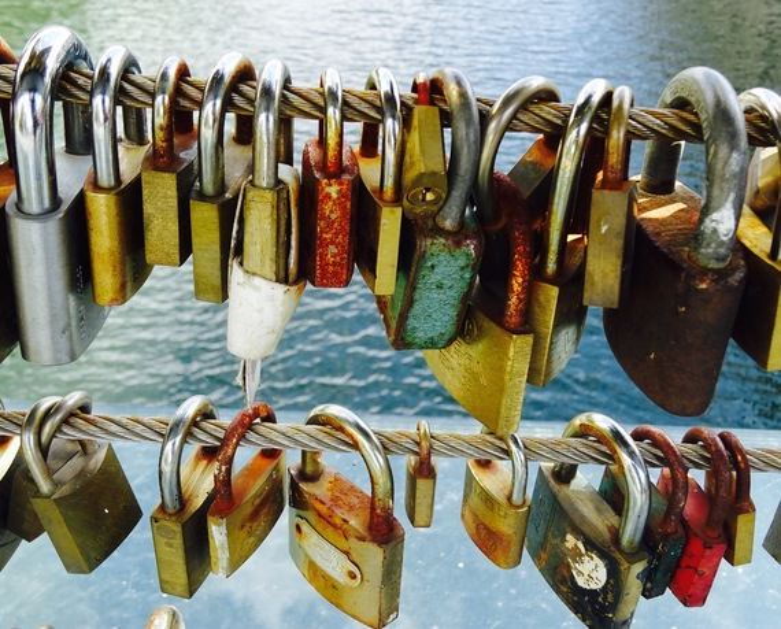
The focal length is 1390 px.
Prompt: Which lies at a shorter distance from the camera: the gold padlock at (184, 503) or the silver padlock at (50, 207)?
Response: The silver padlock

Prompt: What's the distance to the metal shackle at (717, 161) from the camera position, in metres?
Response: 0.354m

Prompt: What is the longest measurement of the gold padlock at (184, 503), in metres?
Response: 0.064m

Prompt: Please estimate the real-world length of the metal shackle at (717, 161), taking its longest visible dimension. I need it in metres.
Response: 0.052m

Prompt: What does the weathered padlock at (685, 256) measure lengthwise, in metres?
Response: 0.094m

